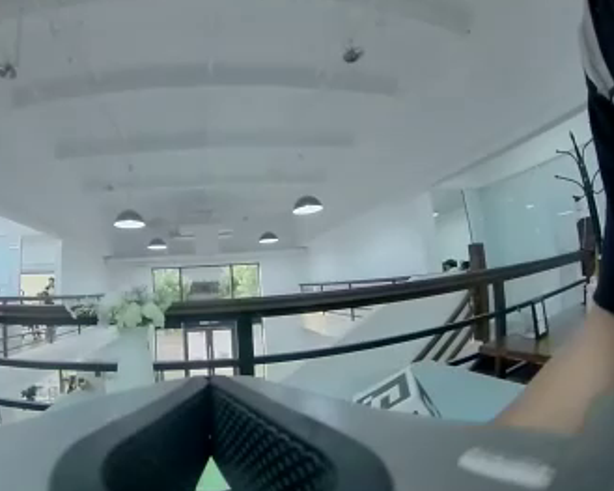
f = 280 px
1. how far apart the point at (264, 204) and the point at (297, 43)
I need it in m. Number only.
3.789
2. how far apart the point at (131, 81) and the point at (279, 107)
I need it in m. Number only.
2.070
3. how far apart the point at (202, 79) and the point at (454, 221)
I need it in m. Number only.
4.789
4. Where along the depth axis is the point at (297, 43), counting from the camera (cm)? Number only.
289.1
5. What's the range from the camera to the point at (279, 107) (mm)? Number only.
3888
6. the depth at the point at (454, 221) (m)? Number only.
5.295
